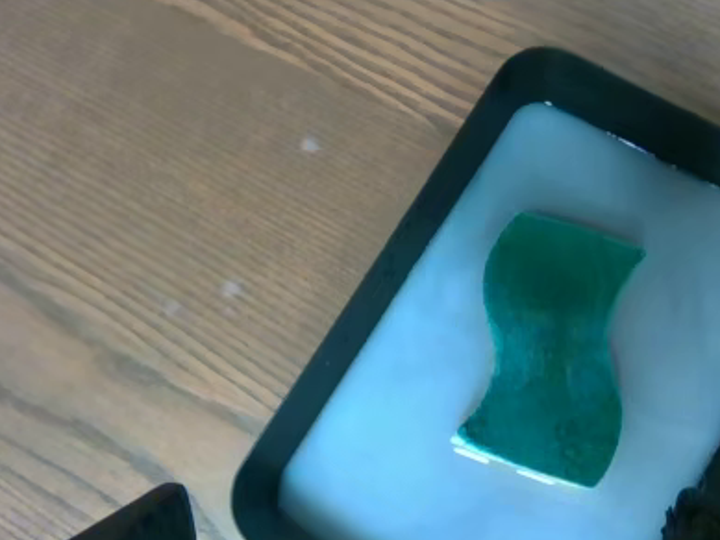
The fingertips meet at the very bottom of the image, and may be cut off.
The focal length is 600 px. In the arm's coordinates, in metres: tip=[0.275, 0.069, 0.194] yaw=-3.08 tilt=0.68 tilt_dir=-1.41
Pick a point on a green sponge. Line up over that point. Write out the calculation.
Green sponge: pixel (543, 424)
Spot straight below the gripper: (461, 465)
Offset right in the image: about 0.036 m
Offset up in the image: about 0.019 m
Image right, in the arm's axes = (cos(yaw), sin(yaw)) = (cos(-3.08), sin(-3.08)) = (-0.998, -0.062)
Image up, in the arm's axes = (-sin(yaw), cos(yaw)) = (0.062, -0.998)
Move = offset right * image right + offset up * image up = 0.036 * (-0.998, -0.062) + 0.019 * (0.062, -0.998) = (-0.035, -0.021) m
New position = tip + move = (0.275, 0.069) + (-0.035, -0.021) = (0.240, 0.048) m
Distance to move = sqrt((-0.035)^2 + (-0.021)^2) = 0.041 m
Already lined up (within 0.02 m)? 0.041 >= 0.02, so no
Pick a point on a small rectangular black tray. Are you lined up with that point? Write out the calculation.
Small rectangular black tray: pixel (546, 74)
Spot straight below the gripper: (461, 465)
Offset right in the image: about 0.043 m
Offset up in the image: about 0.189 m
Image right, in the arm's axes = (cos(yaw), sin(yaw)) = (cos(-3.08), sin(-3.08)) = (-0.998, -0.062)
Image up, in the arm's axes = (-sin(yaw), cos(yaw)) = (0.062, -0.998)
Move = offset right * image right + offset up * image up = 0.043 * (-0.998, -0.062) + 0.189 * (0.062, -0.998) = (-0.031, -0.191) m
New position = tip + move = (0.275, 0.069) + (-0.031, -0.191) = (0.244, -0.122) m
Distance to move = sqrt((-0.031)^2 + (-0.191)^2) = 0.193 m
Lined up (within 0.02 m)? 0.193 >= 0.02, so no
